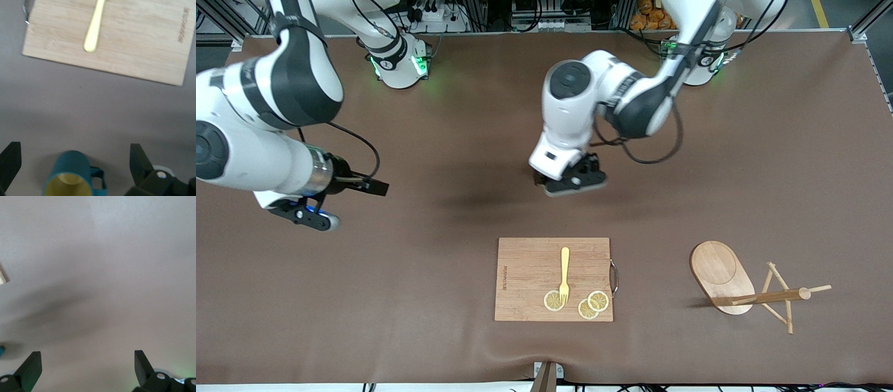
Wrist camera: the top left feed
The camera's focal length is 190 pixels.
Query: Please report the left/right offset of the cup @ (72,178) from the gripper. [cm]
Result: Left by 2.2cm.
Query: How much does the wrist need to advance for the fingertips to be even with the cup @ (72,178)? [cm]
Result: 21.1cm.
